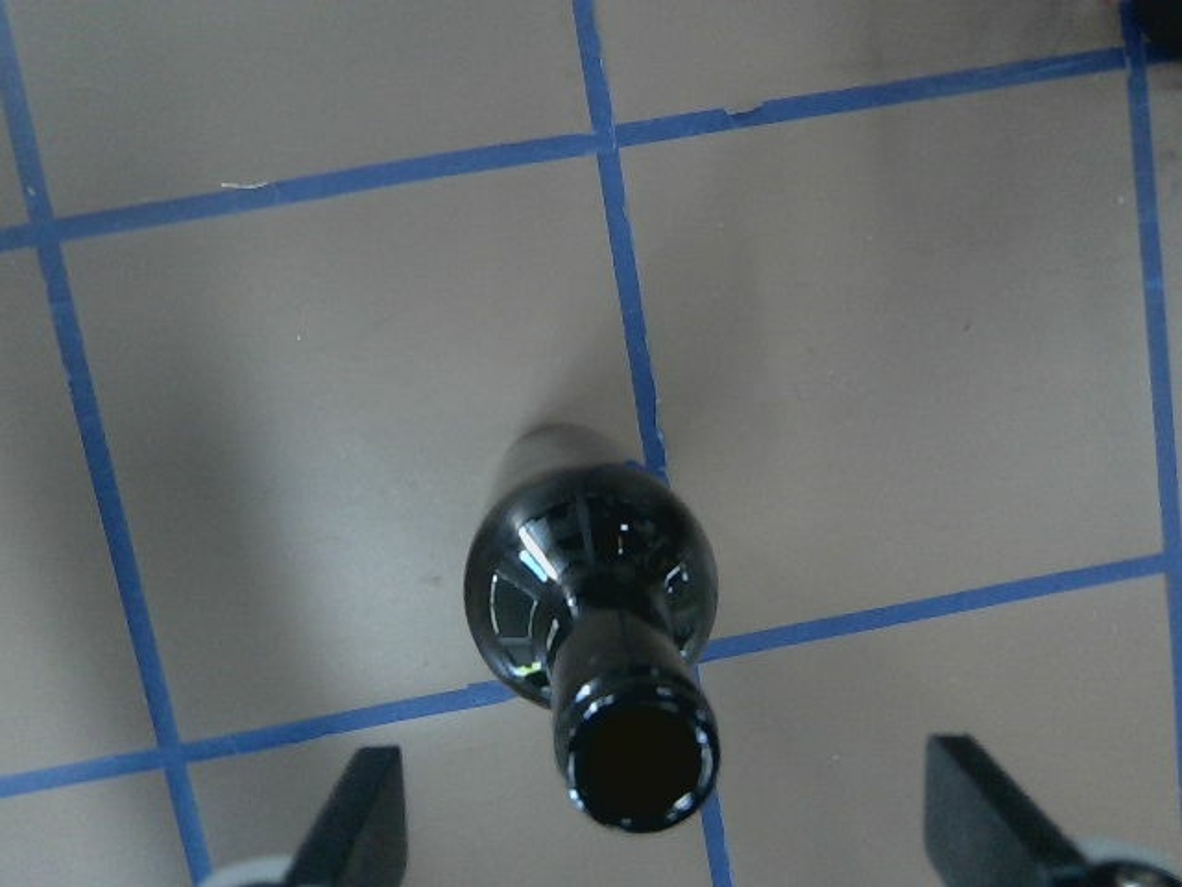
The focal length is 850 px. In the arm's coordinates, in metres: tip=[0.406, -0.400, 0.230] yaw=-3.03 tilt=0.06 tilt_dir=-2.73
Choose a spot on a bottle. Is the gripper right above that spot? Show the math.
Bottle: at (588, 577)
Where the gripper would land: (659, 758)
Offset right in the image ≈ -0.011 m
Offset up in the image ≈ 0.022 m
Image right, in the arm's axes = (cos(yaw), sin(yaw)) = (cos(-3.03), sin(-3.03)) = (-0.994, -0.111)
Image up, in the arm's axes = (-sin(yaw), cos(yaw)) = (0.111, -0.994)
Move = offset right × image right + offset up × image up = -0.011 × (-0.994, -0.111) + 0.022 × (0.111, -0.994) = (0.013, -0.021) m
New position = tip + move = (0.406, -0.400) + (0.013, -0.021) = (0.419, -0.421) m
Distance to move = √(0.013² + (-0.021)²) = 0.025 m
Lined up (within 0.02 m)? 0.025 ≥ 0.02, so no
